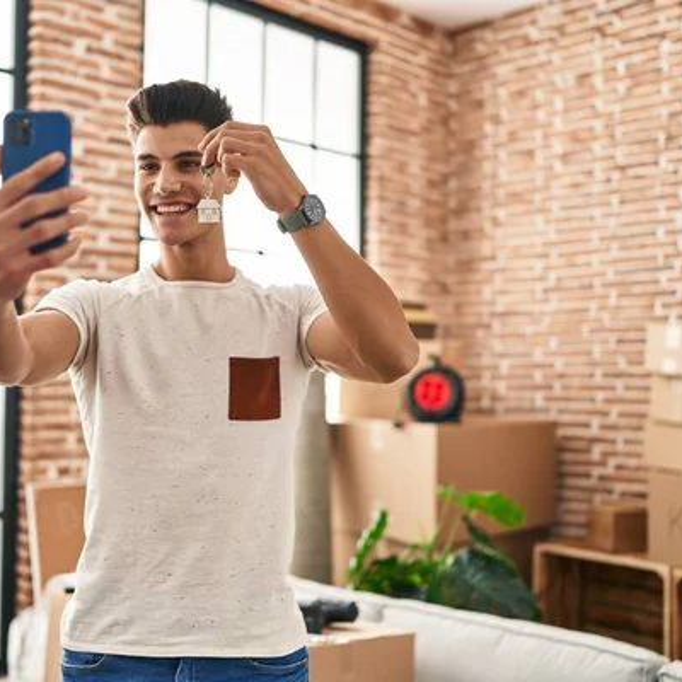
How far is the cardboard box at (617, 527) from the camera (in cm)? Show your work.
Endpoints: (588, 527), (647, 527)
Physical size: about 24.4 cm
Apparent size = 647 - 588 = 59 px
Focal length: about 970 px
Distance = focal length * physical size / apparent size = 970 * 24.4 / 59 = 401.2 cm
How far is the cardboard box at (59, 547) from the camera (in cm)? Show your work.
Endpoints: (34, 483), (34, 600)
Physical size: about 37.5 cm
Apparent size = 600 - 483 = 117 px
Distance = focal length * physical size / apparent size = 970 * 37.5 / 117 = 310.9 cm
